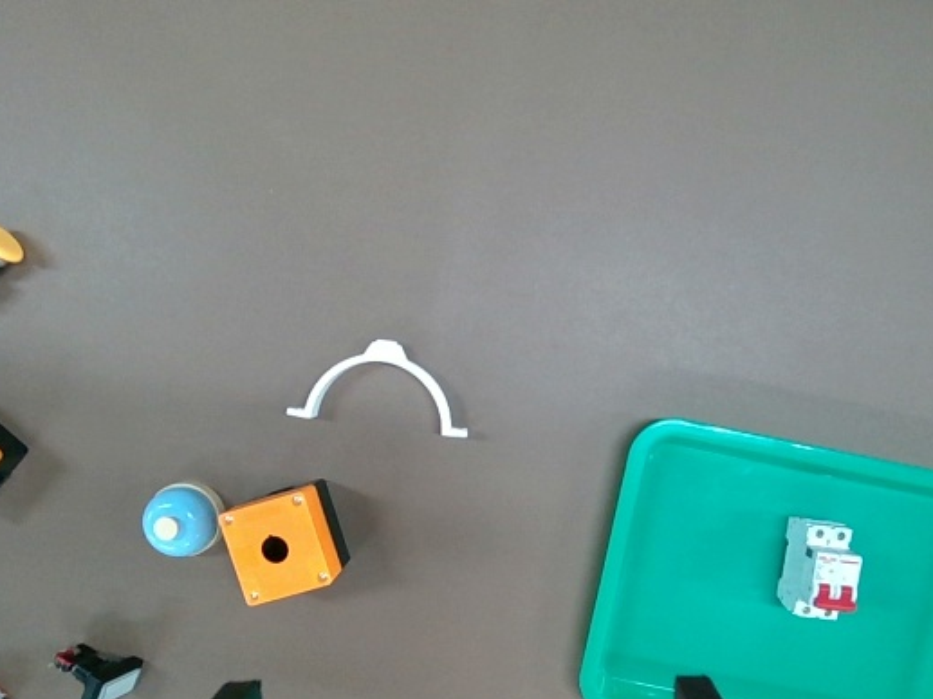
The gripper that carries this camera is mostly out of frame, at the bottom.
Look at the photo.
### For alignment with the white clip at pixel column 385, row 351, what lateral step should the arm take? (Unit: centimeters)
Left by 9 centimeters

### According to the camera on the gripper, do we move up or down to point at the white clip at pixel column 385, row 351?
Up

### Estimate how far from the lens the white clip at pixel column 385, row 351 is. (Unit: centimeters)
Approximately 58 centimeters

